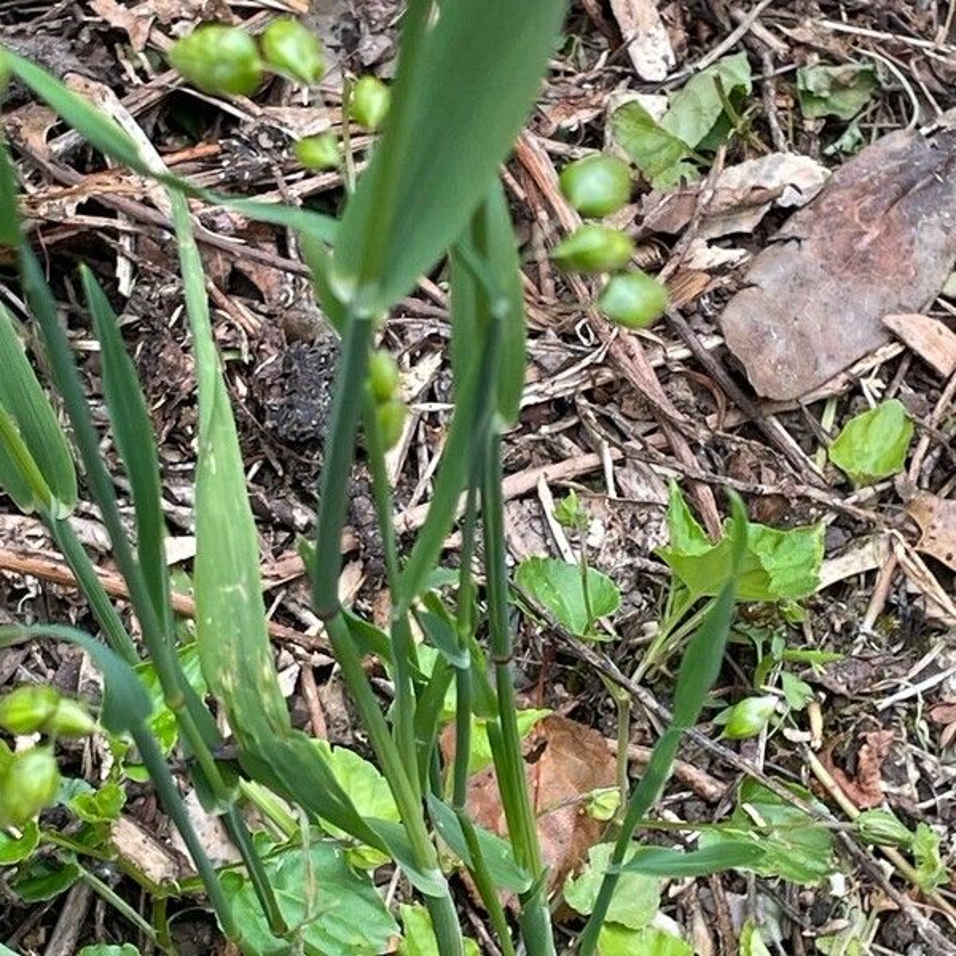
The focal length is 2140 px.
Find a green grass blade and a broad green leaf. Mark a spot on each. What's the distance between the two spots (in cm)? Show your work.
Green grass blade: at (467, 410), depth ≈ 22.1 cm
Broad green leaf: at (131, 442), depth ≈ 24.3 cm
Difference in the image plane ≈ 3.8 cm
Depth difference = 24.3 − 22.1 = 2.2 cm
Distance = √(difference in the image plane² + depth difference²) = √(3.8² + 2.2²) = 4.4 cm
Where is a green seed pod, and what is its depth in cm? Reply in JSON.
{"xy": [219, 59], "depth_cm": 21.8}
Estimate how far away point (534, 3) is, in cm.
18.4
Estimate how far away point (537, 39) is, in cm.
18.7
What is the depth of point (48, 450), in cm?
25.6
